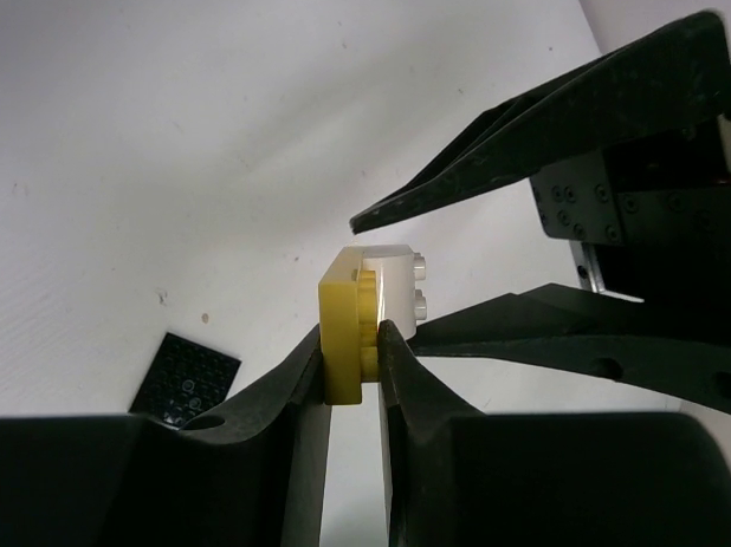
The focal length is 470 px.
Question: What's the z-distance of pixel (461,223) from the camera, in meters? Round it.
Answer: Roughly 0.40 meters.

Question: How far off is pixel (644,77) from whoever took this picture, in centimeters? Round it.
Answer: Roughly 11 centimeters.

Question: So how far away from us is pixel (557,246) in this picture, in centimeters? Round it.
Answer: Roughly 47 centimeters.

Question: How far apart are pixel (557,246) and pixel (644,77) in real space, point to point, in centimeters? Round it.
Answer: Roughly 38 centimeters.

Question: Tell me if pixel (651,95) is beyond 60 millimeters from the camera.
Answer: Yes.

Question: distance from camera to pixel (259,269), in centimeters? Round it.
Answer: Roughly 30 centimeters.

